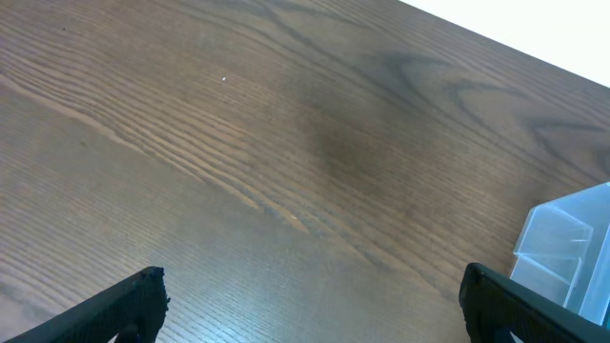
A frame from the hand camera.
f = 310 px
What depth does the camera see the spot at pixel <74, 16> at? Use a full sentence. From where the picture was taken, the spot at pixel <74, 16> is about 40.7 centimetres away.
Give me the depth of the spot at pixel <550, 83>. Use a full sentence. From the look of it, the spot at pixel <550, 83> is 42.3 centimetres from the camera.
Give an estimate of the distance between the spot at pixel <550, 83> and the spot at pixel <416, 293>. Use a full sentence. From the spot at pixel <550, 83> to the spot at pixel <416, 293> it is 34.4 centimetres.
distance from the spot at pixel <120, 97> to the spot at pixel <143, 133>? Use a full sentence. distance from the spot at pixel <120, 97> to the spot at pixel <143, 133> is roughly 5.9 centimetres
